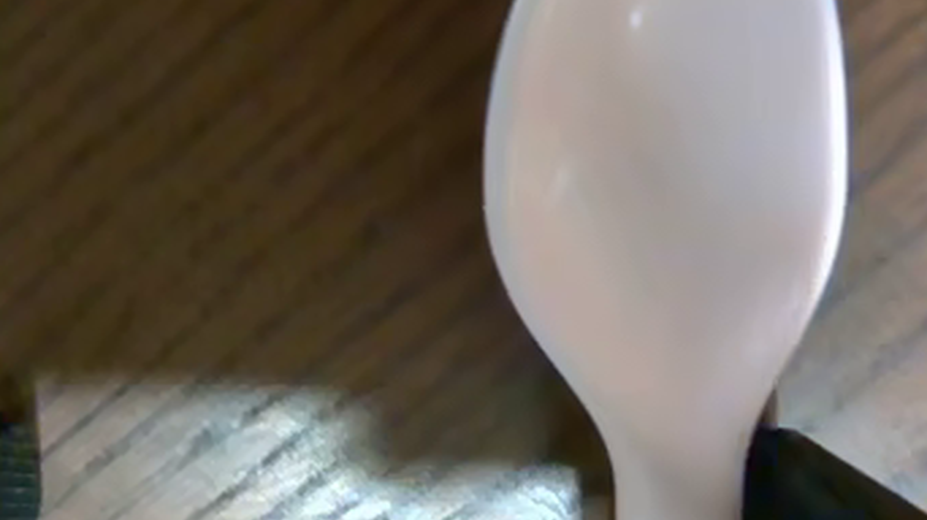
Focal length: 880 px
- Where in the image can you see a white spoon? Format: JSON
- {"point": [673, 201]}
